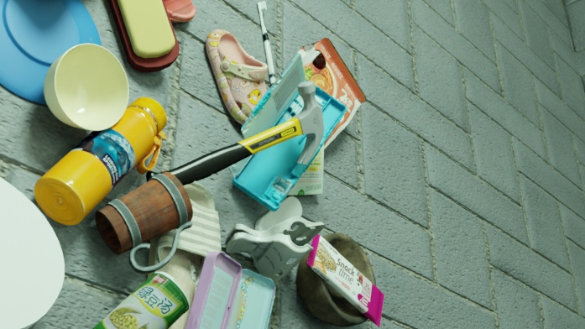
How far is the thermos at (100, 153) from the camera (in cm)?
107.1
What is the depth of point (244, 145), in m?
1.188
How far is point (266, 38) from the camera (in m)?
1.510
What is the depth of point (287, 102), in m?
1.258
